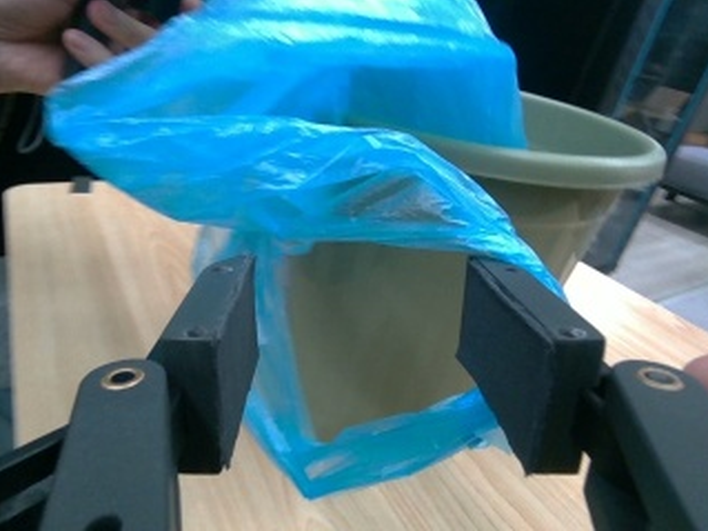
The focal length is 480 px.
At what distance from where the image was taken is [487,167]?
17.6 centimetres

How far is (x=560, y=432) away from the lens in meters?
0.077

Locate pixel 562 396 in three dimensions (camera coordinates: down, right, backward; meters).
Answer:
(0.020, 0.032, -0.075)

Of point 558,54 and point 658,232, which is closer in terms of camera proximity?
point 558,54

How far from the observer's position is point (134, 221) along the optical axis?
1.633ft

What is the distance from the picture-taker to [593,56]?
52.59 inches

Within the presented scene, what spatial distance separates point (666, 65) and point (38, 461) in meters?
1.899

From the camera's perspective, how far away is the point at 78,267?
407 mm

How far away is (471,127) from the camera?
0.612 feet

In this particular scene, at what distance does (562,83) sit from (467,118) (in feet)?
4.598

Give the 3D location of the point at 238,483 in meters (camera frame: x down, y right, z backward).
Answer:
(0.120, -0.064, -0.260)

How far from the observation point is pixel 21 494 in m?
0.061

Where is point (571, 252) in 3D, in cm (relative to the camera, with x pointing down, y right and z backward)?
(-0.6, 9.5, -21.9)

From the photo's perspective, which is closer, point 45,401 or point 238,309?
point 238,309

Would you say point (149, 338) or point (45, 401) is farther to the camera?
point (149, 338)

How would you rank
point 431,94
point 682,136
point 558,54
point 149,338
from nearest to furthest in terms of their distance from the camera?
1. point 431,94
2. point 149,338
3. point 558,54
4. point 682,136

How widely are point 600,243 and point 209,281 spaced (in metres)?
2.083

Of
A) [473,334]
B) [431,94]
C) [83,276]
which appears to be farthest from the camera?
[83,276]

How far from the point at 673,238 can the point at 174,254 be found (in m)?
3.063

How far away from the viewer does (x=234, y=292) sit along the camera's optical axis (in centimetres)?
8.6

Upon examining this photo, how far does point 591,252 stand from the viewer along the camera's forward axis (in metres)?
1.929

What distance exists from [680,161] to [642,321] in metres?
2.947

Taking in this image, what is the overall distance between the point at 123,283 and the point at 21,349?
0.335 feet
